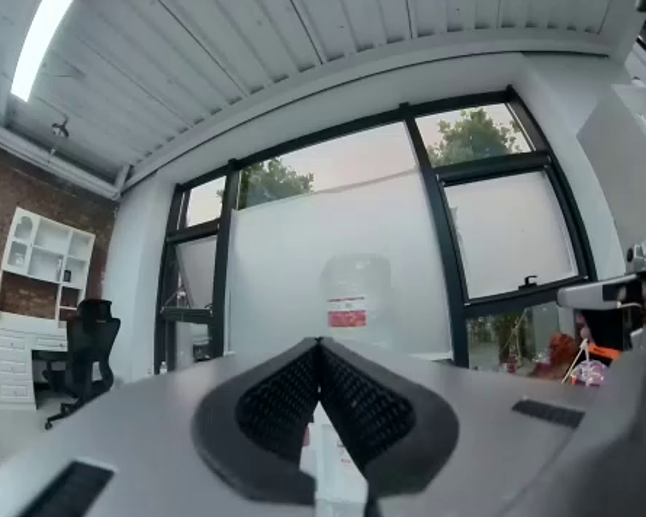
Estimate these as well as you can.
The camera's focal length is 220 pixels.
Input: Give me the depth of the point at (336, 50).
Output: ~1.19 m.
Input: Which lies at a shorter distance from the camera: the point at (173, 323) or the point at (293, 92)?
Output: The point at (293, 92).
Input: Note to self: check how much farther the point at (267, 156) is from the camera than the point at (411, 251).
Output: ~0.56 m.
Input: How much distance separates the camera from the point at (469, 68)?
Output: ~1.06 m.
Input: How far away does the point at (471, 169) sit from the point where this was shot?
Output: ~1.17 m.
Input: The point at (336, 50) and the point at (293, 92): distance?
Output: ~0.46 m.
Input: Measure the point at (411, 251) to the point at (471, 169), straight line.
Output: ~0.66 m.
